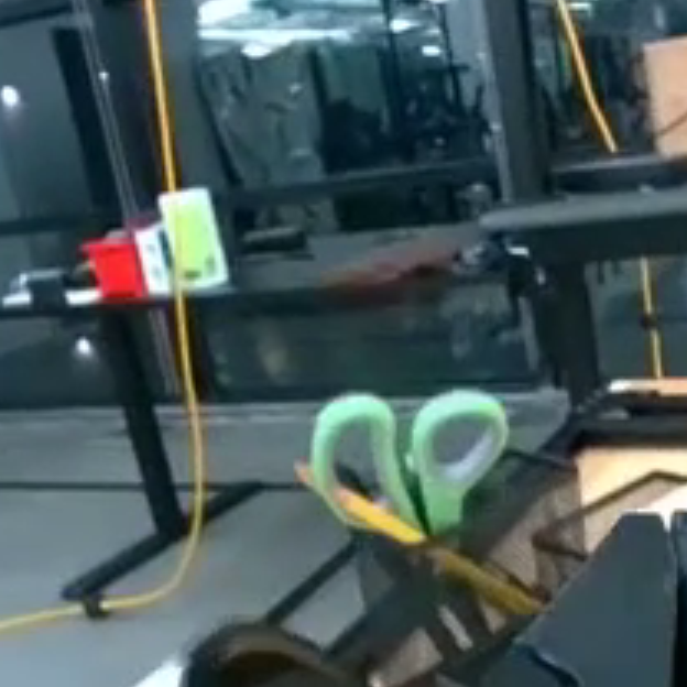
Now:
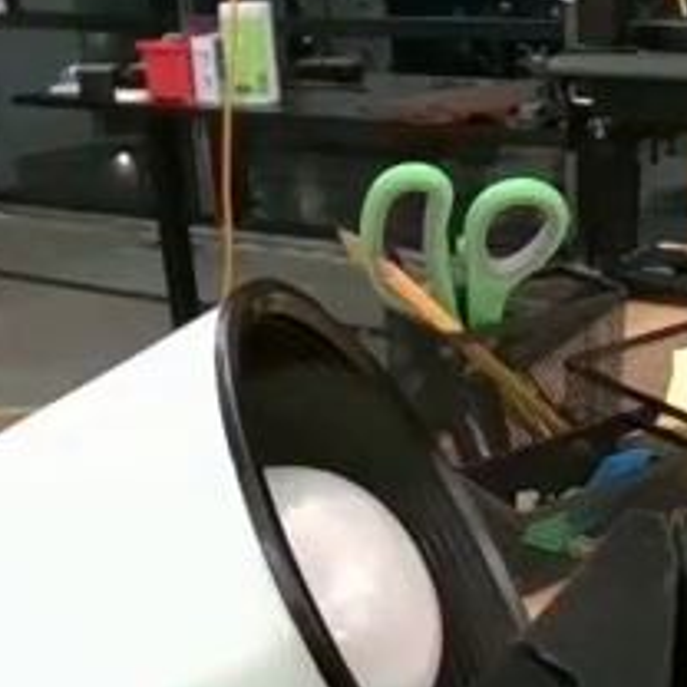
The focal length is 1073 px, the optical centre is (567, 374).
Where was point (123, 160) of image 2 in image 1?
[82, 348]
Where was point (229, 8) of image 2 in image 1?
[169, 199]
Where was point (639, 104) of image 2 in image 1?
[574, 245]
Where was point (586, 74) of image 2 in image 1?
[519, 227]
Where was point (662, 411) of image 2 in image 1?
hidden
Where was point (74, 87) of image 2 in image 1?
[26, 296]
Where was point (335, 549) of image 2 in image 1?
out of view
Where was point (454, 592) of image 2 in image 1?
out of view
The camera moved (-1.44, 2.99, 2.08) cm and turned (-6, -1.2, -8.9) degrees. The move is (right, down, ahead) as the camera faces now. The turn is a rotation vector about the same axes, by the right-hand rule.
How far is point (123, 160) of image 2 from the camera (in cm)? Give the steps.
Match in image 1: (82, 348)
Lens distortion: small
Corrected for the turn = (82, 348) rotated by (6, 1.2, 8.9) degrees = (122, 163)
Shift in y = 163 - 160 = 3 px, too small to triangulate
Depth by eye ≈ 430.8 cm
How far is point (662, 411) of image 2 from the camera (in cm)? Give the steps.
Match in image 1: hidden, so can't triangulate
Depth by eye ≈ 50.0 cm
